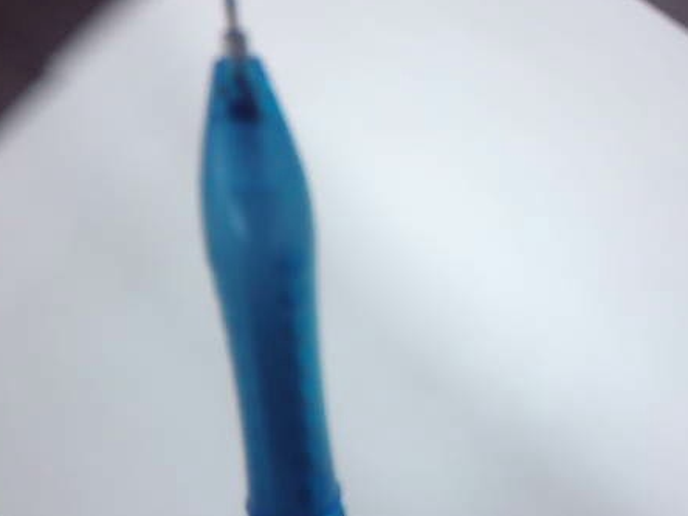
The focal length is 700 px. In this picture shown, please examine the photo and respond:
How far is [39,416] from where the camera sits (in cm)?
40.2

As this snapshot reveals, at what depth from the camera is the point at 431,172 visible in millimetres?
389

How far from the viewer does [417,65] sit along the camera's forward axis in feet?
1.36

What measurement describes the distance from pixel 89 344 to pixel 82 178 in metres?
0.11

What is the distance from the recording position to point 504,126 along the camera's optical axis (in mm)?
386

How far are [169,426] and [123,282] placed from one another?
0.09 meters

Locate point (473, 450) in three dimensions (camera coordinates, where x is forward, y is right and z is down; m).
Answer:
(0.333, 0.062, 0.093)

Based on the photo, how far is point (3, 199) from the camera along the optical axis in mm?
458

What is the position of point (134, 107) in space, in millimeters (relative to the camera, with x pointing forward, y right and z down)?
(455, -130, -93)

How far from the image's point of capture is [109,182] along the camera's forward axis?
44.2 cm

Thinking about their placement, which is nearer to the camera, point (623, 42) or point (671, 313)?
point (671, 313)

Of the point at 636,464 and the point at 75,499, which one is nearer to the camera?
the point at 636,464

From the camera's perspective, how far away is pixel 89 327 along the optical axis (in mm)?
411

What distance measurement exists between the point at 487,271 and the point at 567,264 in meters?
0.04

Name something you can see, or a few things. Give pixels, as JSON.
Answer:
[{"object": "pen", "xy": [268, 321]}]

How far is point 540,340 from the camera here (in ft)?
1.12

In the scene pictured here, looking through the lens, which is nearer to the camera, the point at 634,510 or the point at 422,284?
the point at 634,510

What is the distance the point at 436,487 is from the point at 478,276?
10.8 centimetres
